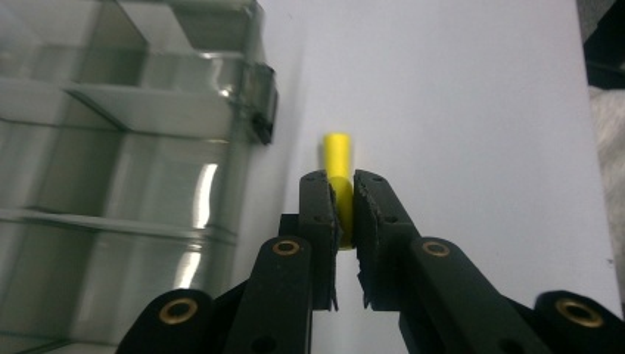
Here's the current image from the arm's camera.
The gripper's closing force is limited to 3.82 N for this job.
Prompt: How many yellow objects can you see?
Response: Just one.

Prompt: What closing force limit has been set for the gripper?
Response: The closing force limit is 3.82 N.

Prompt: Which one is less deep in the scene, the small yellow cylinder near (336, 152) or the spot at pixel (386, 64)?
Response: the small yellow cylinder near (336, 152)

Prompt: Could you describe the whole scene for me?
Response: A black gripper with two fingers is closing around or holding a yellow cylindrical object over a plain, pale surface. To the left is a clear container divided into compartments, with a dark clip-like piece on its side. Some dark and greyish material is partly visible at the right edge.

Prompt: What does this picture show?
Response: It shows a black robotic gripper at a yellow cylinder on a pale surface, next to a clear compartmented box.

